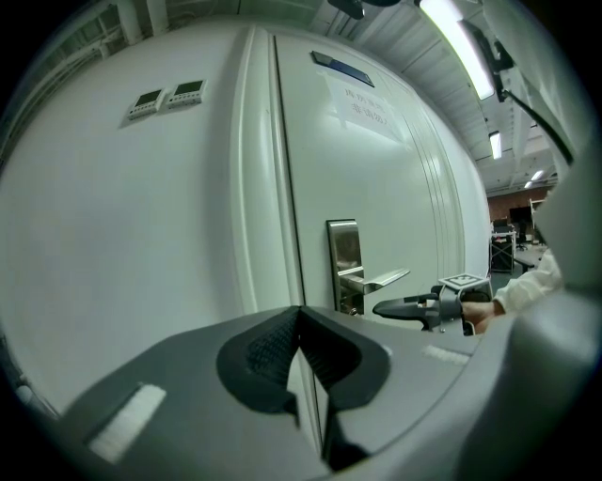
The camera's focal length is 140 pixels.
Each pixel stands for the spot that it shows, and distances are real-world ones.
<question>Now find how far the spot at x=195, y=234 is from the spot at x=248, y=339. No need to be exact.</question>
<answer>~20 cm</answer>
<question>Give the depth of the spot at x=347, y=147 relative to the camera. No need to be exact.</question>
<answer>~29 cm</answer>
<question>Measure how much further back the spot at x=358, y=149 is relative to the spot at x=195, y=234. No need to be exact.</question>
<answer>~10 cm</answer>
